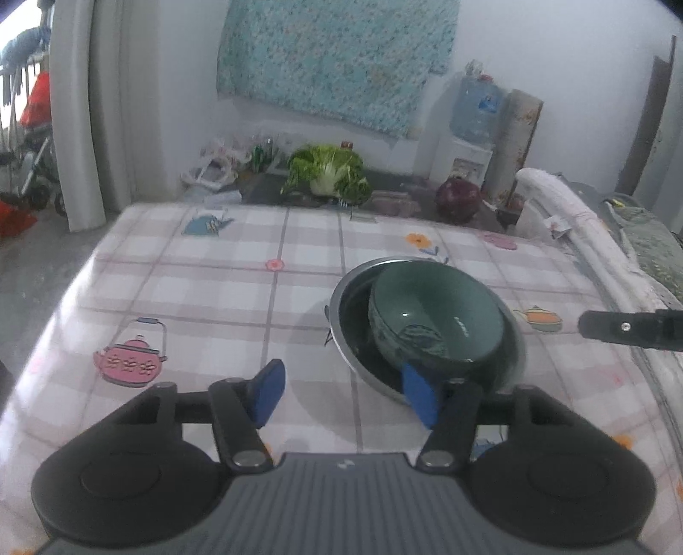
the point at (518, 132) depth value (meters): 1.590
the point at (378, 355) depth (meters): 0.233
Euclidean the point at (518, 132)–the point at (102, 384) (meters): 2.175
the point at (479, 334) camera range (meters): 0.245
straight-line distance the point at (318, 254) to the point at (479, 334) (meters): 0.207
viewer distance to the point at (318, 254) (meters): 0.373
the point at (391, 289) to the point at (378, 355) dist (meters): 0.059
